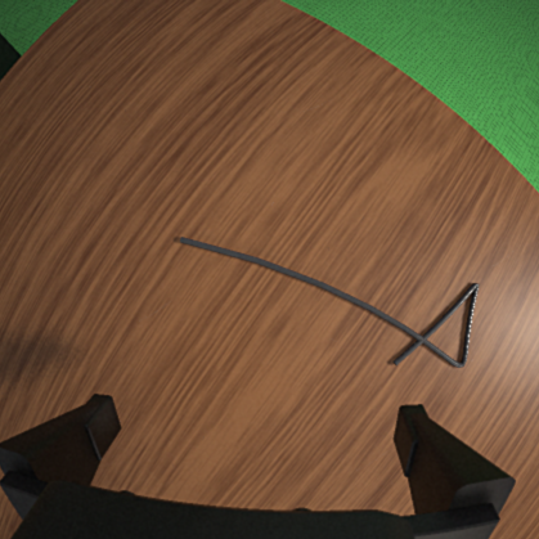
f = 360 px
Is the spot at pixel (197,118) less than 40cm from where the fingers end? yes
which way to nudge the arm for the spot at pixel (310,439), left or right right
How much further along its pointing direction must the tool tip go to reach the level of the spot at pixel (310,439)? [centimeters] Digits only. 9.1
